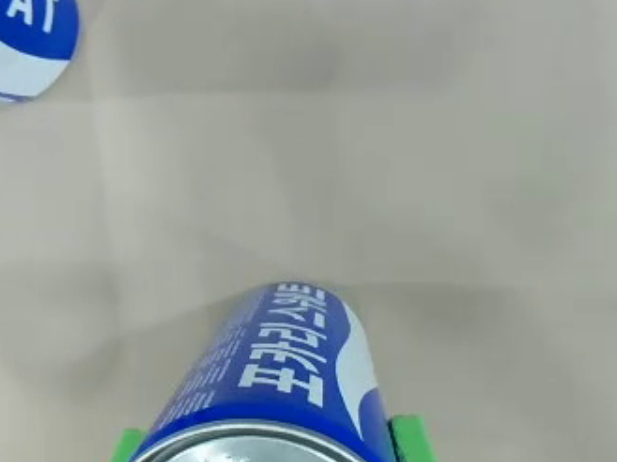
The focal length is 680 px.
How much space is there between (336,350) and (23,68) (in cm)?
13.2

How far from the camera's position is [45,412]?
9.29 inches

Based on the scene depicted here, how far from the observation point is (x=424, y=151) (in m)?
0.220

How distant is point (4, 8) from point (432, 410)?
18.6cm

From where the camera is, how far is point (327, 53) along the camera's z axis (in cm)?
22.0

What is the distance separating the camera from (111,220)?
229 mm

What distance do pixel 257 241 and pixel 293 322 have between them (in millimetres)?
67

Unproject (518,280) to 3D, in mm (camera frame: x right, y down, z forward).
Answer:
(71, 16, 221)

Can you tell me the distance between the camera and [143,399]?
233 millimetres

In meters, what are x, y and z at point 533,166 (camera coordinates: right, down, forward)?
(0.075, -0.022, 0.218)

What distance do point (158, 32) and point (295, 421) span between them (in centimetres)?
16.4

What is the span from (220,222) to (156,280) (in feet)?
0.099

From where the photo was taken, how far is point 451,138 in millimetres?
219

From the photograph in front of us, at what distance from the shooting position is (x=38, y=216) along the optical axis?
0.756 ft

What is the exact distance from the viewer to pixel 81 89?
226 millimetres

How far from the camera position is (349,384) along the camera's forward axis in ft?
0.429

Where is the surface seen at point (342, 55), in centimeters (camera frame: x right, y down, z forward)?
(1.1, -5.8, 21.9)

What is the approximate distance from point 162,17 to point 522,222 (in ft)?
0.457
